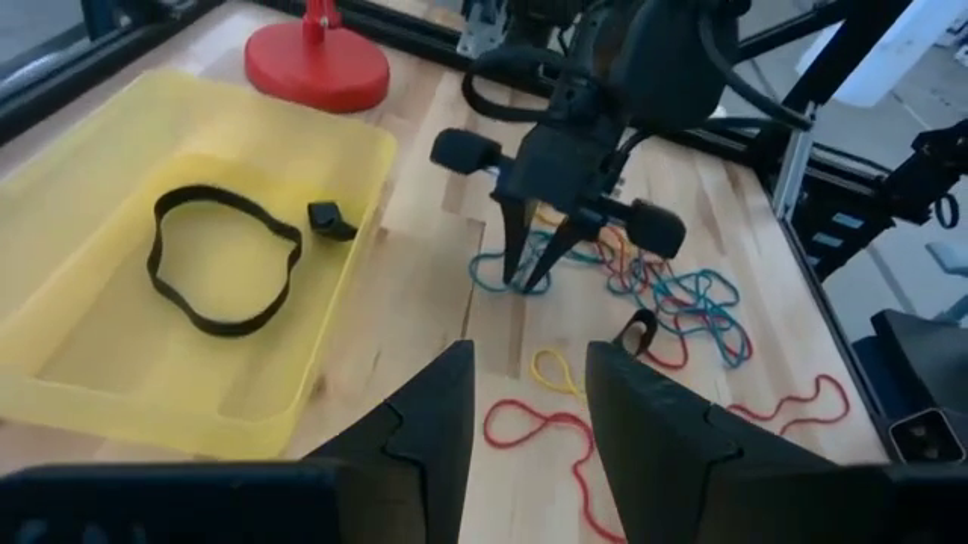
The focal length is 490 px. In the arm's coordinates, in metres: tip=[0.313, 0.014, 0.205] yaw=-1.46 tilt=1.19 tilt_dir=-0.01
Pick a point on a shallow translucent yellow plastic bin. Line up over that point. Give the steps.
Shallow translucent yellow plastic bin: at (115, 372)
Spot straight below the gripper: below the picture
Offset right in the picture ≈ -0.174 m
Offset up in the picture ≈ 0.096 m
Picture right, in the arm's axes = (cos(yaw), sin(yaw)) = (cos(-1.46), sin(-1.46)) = (0.111, -0.994)
Picture up, in the arm's axes = (-sin(yaw), cos(yaw)) = (0.994, 0.111)
Move = offset right × picture right + offset up × picture up = -0.174 × (0.111, -0.994) + 0.096 × (0.994, 0.111) = (0.076, 0.184) m
Target = tip + move = (0.313, 0.014) + (0.076, 0.184) = (0.389, 0.198) m
Distance to move = √(0.076² + 0.184²) = 0.199 m
Lined up before moving (within 0.02 m)? 0.199 ≥ 0.02, so no
